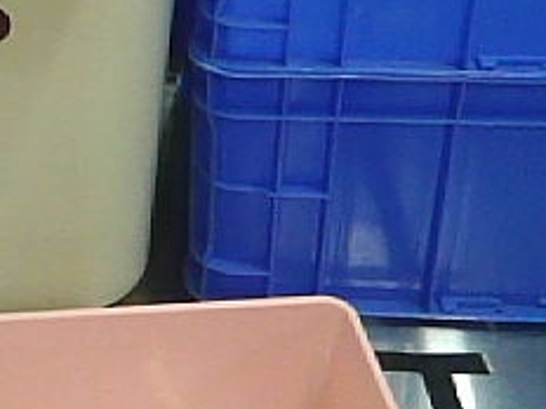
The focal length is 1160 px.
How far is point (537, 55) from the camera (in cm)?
61.3
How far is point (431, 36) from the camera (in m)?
0.608
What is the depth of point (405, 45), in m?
0.610
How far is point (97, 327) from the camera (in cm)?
53.6
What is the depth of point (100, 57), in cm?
60.6
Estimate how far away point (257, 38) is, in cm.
61.5
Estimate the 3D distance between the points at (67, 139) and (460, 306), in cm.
25.7
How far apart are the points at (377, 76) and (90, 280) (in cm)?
20.2
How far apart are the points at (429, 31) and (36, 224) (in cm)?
23.8
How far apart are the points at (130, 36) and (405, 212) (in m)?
0.192
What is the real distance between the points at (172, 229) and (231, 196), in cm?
12.5
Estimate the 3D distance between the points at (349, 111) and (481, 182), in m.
0.092
